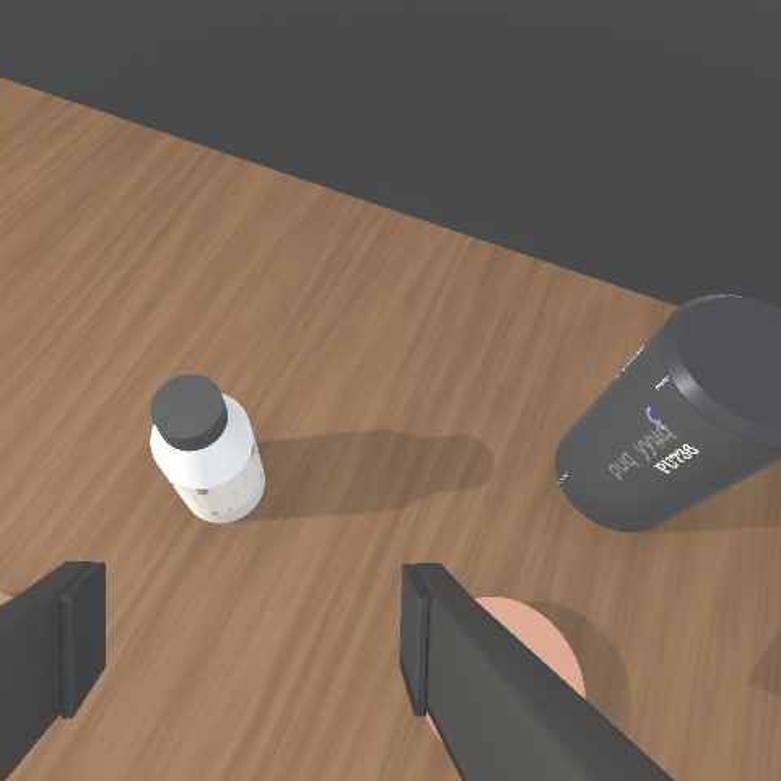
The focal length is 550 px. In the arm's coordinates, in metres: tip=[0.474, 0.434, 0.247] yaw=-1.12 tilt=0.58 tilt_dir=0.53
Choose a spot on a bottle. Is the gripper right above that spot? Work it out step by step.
Bottle: pixel (205, 448)
Going straight down, the gripper lands at: (294, 660)
Gap right in the image ≈ -0.035 m
Gap up in the image ≈ 0.076 m
Image right, in the arm's axes = (cos(yaw), sin(yaw)) = (cos(-1.12), sin(-1.12)) = (0.436, -0.900)
Image up, in the arm's axes = (-sin(yaw), cos(yaw)) = (0.900, 0.436)
Move = gap right × image right + gap up × image up = -0.035 × (0.436, -0.900) + 0.076 × (0.900, 0.436) = (0.053, 0.065) m
New position = tip + move = (0.474, 0.434) + (0.053, 0.065) = (0.527, 0.499) m
Length of the move = √(0.053² + 0.065²) = 0.084 m
Lined up (within 0.02 m)? 0.084 ≥ 0.02, so no
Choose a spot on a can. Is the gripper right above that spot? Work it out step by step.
Can: pixel (700, 412)
Going straight down, the gripper lands at: (294, 660)
Gap right in the image ≈ 0.150 m
Gap up in the image ≈ 0.072 m
Image right, in the arm's axes = (cos(yaw), sin(yaw)) = (cos(-1.12), sin(-1.12)) = (0.436, -0.900)
Image up, in the arm's axes = (-sin(yaw), cos(yaw)) = (0.900, 0.436)
Move = gap right × image right + gap up × image up = 0.150 × (0.436, -0.900) + 0.072 × (0.900, 0.436) = (0.130, -0.104) m
New position = tip + move = (0.474, 0.434) + (0.130, -0.104) = (0.604, 0.330) m
Length of the move = √(0.130² + (-0.104)²) = 0.166 m
Lined up (within 0.02 m)? 0.166 ≥ 0.02, so no
